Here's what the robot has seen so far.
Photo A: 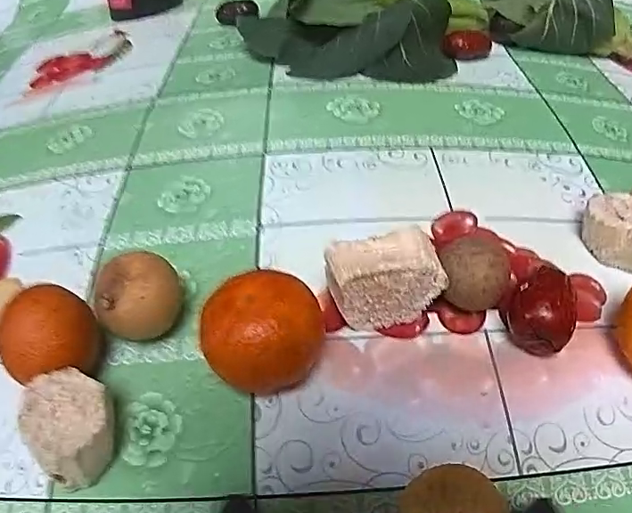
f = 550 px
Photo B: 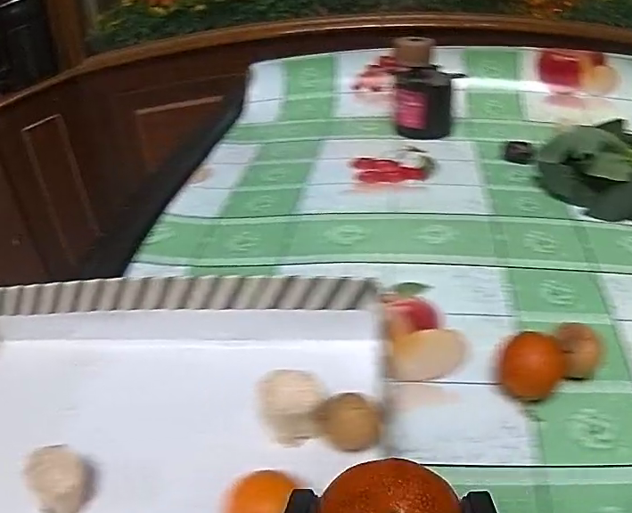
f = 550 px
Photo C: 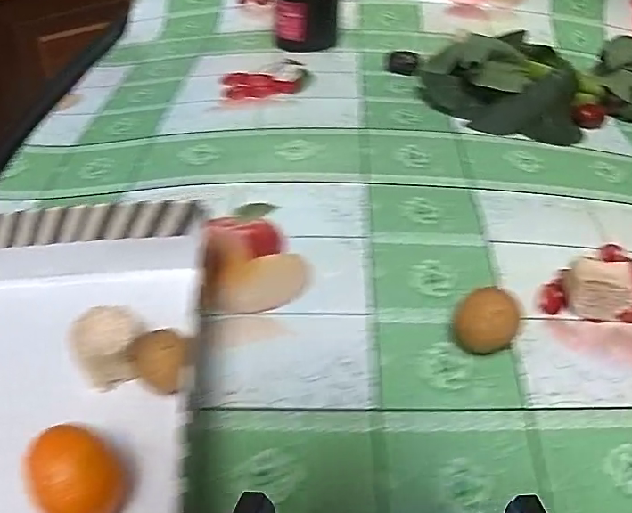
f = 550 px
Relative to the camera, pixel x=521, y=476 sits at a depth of 6.7 inches.
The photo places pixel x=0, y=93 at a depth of 47.6 inches.
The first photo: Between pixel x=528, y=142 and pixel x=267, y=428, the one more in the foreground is pixel x=267, y=428.
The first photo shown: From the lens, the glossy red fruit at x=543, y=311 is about 5.6 inches away.
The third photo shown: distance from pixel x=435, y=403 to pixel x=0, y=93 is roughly 55.9 inches
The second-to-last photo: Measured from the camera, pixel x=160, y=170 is 18.9 inches away.
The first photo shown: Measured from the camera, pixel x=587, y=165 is 8.7 inches away.
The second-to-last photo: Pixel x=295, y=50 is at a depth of 47.2 inches.
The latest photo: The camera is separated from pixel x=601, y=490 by 6.5 inches.
